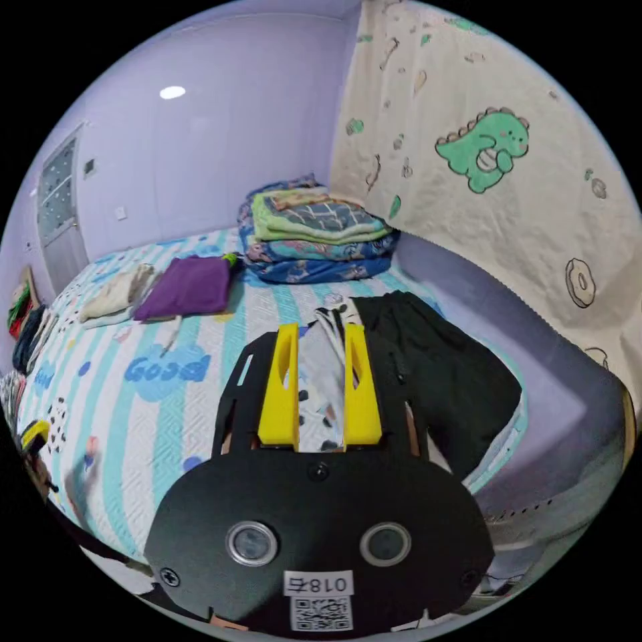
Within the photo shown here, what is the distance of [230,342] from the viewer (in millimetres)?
377

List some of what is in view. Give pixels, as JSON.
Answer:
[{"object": "dinosaur-print curtain", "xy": [508, 200]}]

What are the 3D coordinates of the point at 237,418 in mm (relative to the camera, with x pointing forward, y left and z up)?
(64, 33, -36)

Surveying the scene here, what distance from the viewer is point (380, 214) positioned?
0.52m

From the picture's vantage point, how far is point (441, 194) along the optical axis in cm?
29.7

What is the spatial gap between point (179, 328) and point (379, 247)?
65.2 centimetres

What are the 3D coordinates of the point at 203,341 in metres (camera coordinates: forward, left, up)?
(0.371, 0.262, -0.032)

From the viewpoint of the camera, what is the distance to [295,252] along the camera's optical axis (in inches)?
20.25

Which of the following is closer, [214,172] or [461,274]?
[461,274]

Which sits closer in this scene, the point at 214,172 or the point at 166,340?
the point at 166,340

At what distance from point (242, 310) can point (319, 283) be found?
252 mm

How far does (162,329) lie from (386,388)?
523 mm

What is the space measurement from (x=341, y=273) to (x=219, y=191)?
3.336ft

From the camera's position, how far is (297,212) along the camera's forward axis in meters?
0.56

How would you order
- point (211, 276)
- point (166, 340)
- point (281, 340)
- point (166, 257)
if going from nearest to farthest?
1. point (281, 340)
2. point (166, 340)
3. point (211, 276)
4. point (166, 257)

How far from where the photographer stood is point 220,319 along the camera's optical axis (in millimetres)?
425

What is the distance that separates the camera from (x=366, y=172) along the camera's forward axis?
1.988ft

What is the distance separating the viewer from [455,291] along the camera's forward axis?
0.44 meters
